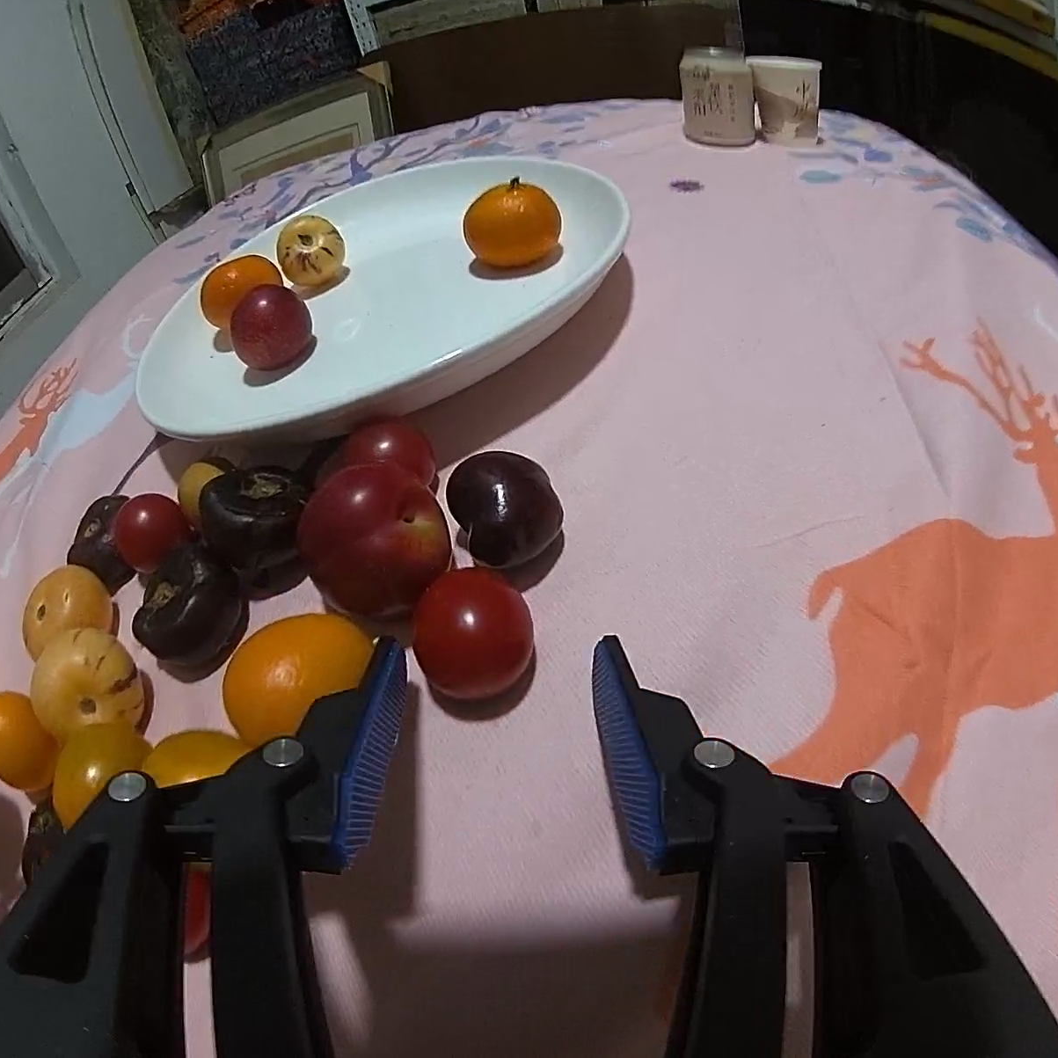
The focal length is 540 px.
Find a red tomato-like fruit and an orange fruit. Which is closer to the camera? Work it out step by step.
Red tomato-like fruit: at (470, 619), depth ≈ 11.6 cm
Orange fruit: at (514, 222), depth ≈ 21.7 cm
Compare the depths: 11.6 < 21.7
Closer to the camera: red tomato-like fruit
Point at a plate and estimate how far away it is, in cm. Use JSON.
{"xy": [417, 321], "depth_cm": 23.2}
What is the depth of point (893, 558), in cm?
11.8
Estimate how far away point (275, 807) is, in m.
0.065
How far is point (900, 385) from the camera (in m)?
0.155
